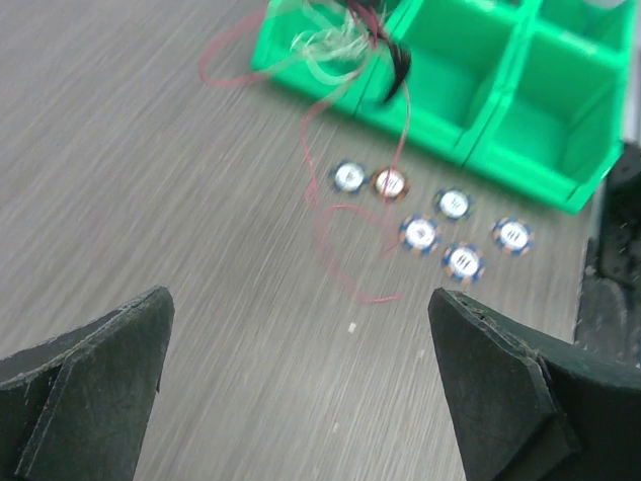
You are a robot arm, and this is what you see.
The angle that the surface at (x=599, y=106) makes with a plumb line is 3 degrees.
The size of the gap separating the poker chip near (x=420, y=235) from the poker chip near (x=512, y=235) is 59 millimetres.
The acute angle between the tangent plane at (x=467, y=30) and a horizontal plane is 87 degrees.
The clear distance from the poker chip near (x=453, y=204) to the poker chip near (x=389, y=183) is 29 millimetres.
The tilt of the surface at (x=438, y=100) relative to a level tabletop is 0 degrees.
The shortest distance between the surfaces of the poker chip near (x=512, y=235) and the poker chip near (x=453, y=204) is 27 millimetres.
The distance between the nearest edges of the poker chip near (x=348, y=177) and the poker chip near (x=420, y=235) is 55 millimetres.
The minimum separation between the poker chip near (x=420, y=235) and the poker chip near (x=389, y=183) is 21 millimetres.
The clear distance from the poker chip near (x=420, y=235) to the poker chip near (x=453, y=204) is 15 millimetres.
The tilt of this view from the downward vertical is 29 degrees.
